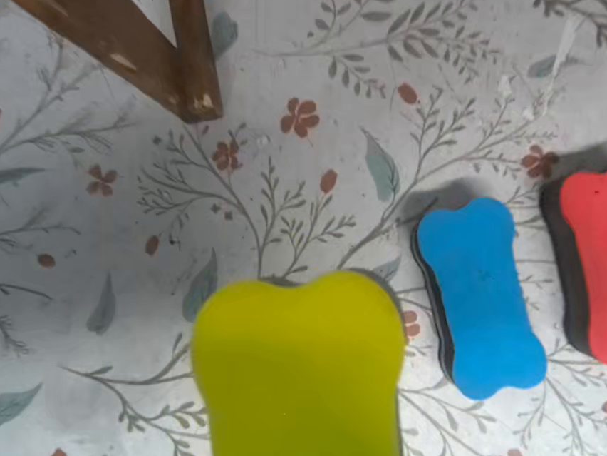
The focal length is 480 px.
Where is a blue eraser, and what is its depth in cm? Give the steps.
Position in the image: (496, 355)
Edges: (441, 308), (521, 289)
Size in pixels = sqrt((521 - 441)^2 + (308 - 289)^2) = 82 px
Real size ≈ 3.1 cm
Depth = focal length * real size / size in pixels = 480 * 3.1 / 82 = 18.1 cm
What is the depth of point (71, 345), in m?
0.213
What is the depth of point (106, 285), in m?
0.212
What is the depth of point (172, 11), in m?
0.191
